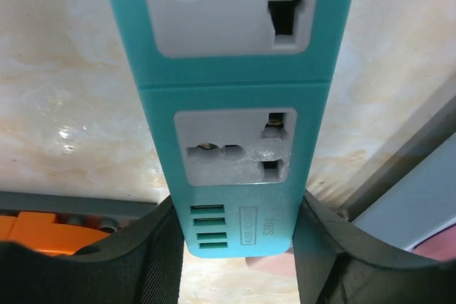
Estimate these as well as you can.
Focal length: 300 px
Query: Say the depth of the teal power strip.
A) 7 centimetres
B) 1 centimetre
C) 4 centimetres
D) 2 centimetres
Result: A
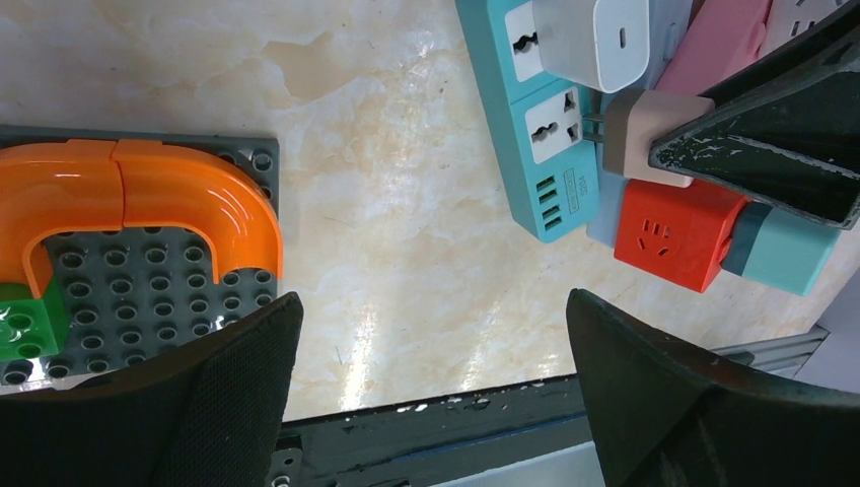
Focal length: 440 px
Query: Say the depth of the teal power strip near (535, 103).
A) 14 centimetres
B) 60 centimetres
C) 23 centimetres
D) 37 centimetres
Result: C
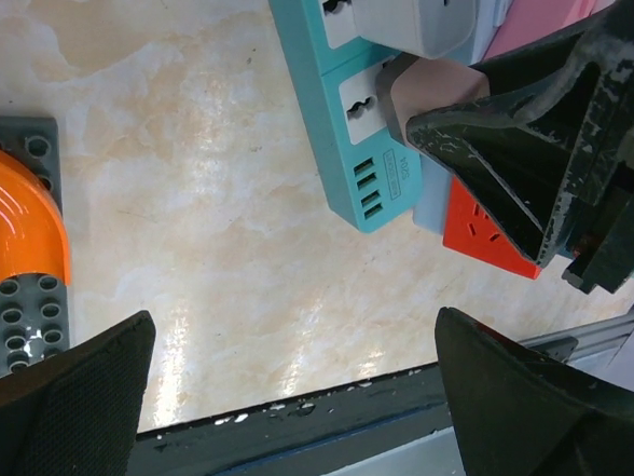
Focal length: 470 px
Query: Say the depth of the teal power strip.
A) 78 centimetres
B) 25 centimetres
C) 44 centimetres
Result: B
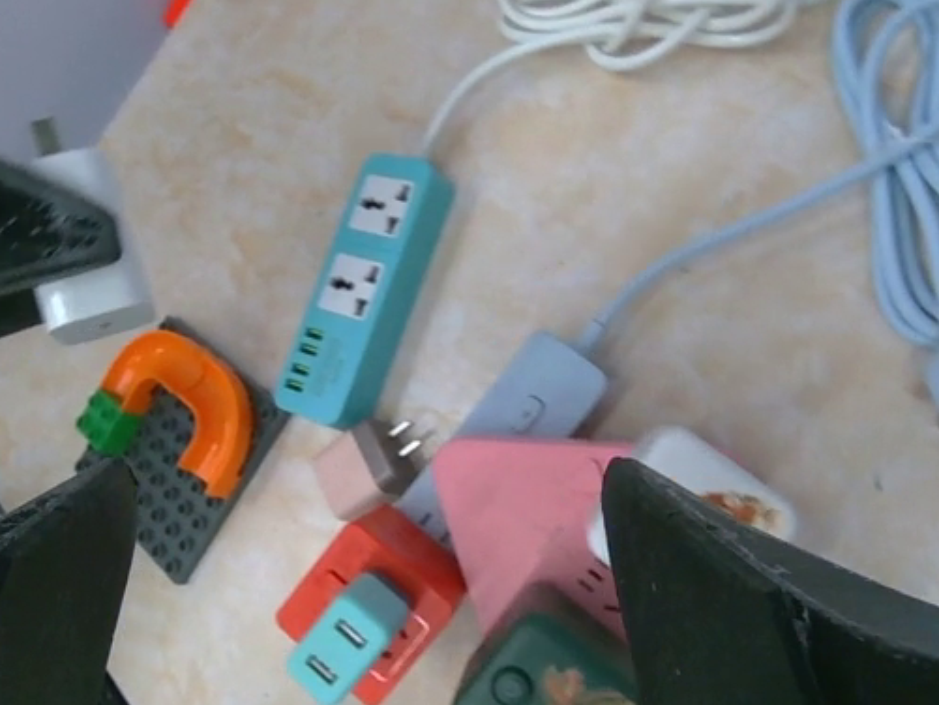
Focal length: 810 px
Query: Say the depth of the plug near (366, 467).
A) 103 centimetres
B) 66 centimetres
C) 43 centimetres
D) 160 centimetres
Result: C
